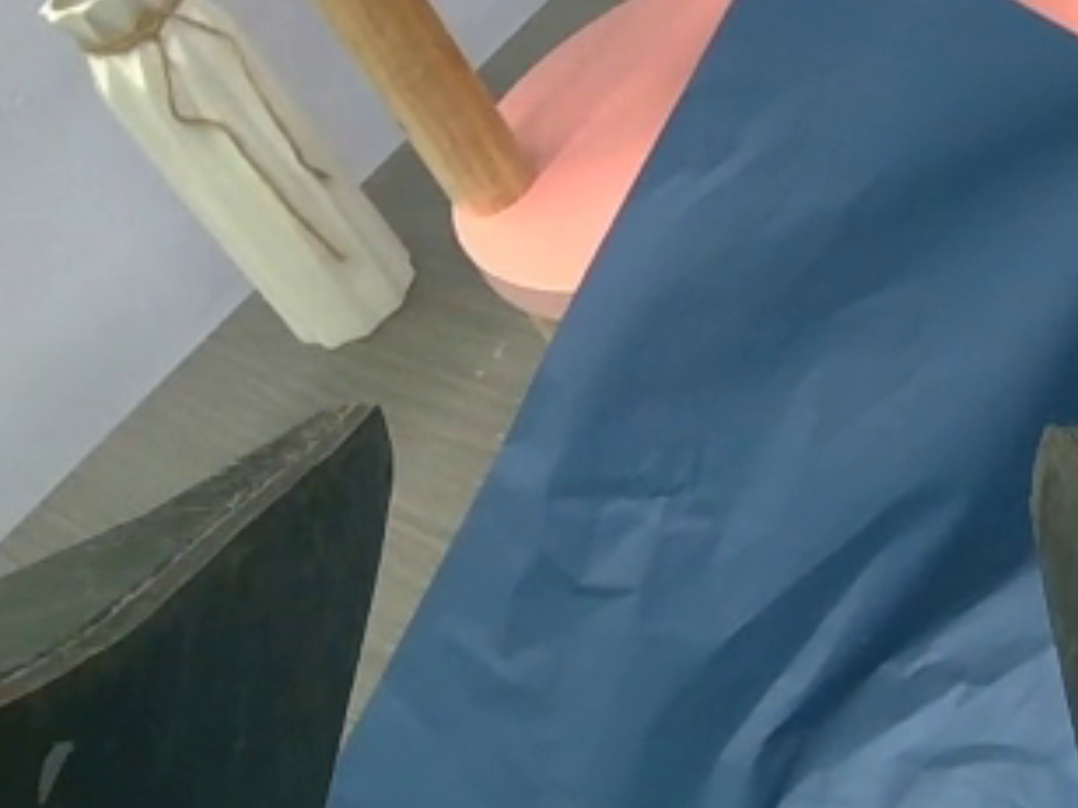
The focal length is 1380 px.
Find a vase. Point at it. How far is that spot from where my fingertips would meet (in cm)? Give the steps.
Where the fingertips would meet: pixel (703, 451), depth ~ 14.9 cm
Vase: pixel (176, 68), depth ~ 68.2 cm
Forward = object depth - fingertip depth = 68.2 - 14.9 = 53.3 cm
Right of the fingertips ~ -27.3 cm
Down from the fingertips ~ -12.6 cm
Distance = sqrt(forward**2 + right**2 + down**2) = sqrt(53.3**2 + (-27.3)**2 + (-12.6)**2) = 61.2 cm
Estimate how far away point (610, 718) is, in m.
0.45
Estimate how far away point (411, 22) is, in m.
0.41
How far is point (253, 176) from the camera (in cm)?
72.3
